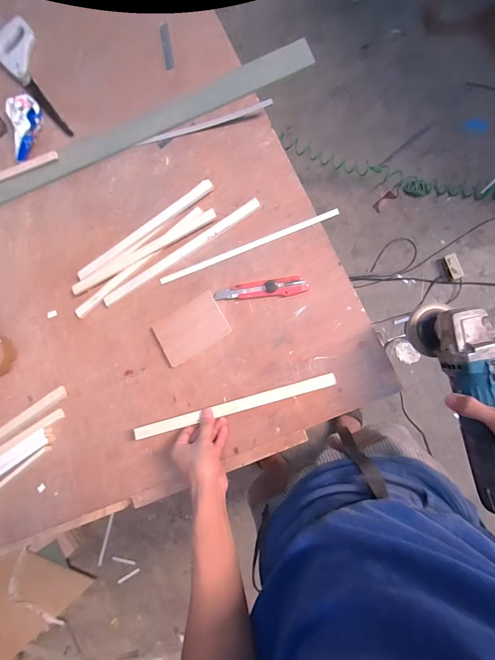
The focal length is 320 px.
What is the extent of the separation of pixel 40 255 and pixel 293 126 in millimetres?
1313

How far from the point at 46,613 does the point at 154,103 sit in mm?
2084

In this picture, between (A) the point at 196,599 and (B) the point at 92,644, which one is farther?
(B) the point at 92,644

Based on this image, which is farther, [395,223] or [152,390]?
[395,223]

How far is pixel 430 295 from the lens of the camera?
1.300 metres

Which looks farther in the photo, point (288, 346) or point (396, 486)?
point (288, 346)

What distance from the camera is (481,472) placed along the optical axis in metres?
0.379

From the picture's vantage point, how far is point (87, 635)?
1.433m

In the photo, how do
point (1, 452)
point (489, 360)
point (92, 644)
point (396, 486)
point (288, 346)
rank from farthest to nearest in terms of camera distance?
point (92, 644)
point (1, 452)
point (288, 346)
point (396, 486)
point (489, 360)

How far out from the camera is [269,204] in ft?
1.950

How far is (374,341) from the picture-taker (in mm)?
525

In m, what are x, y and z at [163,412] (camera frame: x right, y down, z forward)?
(-0.151, 0.150, 0.580)

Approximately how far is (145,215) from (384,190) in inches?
44.06

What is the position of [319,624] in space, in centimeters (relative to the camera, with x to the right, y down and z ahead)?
(6.3, 25.8, 28.1)

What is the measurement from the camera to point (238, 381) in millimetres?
565

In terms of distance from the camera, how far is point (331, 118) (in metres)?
1.554

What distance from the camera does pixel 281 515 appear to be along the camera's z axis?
1.670ft

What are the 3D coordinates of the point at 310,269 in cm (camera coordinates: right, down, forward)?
(11.0, -10.6, 56.4)

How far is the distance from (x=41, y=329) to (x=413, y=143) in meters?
1.564

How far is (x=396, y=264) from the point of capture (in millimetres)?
1334

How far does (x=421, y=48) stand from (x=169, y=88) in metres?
1.236

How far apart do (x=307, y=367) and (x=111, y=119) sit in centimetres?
67.2

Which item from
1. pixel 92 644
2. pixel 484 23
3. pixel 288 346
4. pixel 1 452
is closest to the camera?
pixel 288 346
